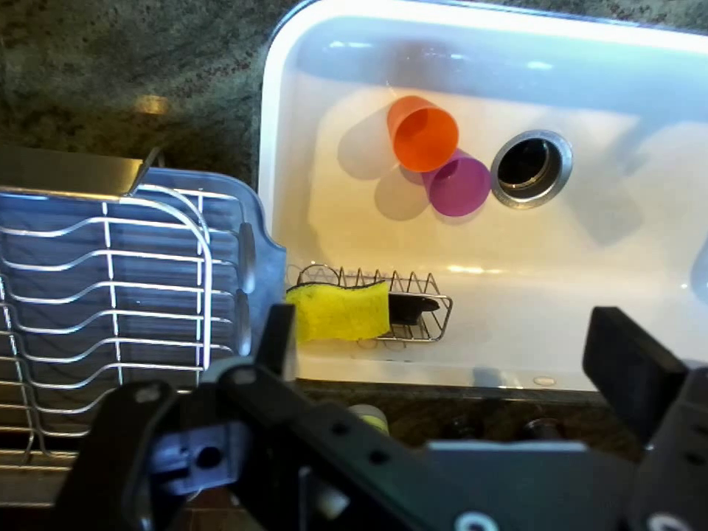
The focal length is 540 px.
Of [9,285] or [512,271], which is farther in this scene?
[512,271]

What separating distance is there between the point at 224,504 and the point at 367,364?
0.219 metres

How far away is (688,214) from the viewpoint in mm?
750

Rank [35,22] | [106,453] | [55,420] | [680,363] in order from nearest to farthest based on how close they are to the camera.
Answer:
[106,453] → [680,363] → [35,22] → [55,420]

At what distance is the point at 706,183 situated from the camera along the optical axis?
73.0 centimetres

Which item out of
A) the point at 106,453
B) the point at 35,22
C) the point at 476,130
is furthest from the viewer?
the point at 476,130

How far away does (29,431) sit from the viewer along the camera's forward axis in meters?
0.562

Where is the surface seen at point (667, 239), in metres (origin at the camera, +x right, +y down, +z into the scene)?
(0.435, -0.036, 0.767)

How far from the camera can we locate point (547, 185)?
72.0 centimetres

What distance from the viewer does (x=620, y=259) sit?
781mm

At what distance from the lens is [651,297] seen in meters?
0.785

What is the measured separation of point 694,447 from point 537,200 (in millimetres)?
677

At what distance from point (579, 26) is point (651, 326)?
0.466 metres

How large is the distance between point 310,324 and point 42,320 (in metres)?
0.277

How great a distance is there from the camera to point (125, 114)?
0.437m

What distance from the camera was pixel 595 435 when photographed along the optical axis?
0.640 metres

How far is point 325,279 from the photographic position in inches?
29.15

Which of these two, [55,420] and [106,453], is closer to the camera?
[106,453]

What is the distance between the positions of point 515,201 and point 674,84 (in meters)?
0.224

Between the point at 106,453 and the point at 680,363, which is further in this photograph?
the point at 680,363

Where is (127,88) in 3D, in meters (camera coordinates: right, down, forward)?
(-0.181, -0.141, 0.427)

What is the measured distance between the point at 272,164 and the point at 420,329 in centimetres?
31.3

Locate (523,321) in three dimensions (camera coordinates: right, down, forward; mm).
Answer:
(222, 73, 719)
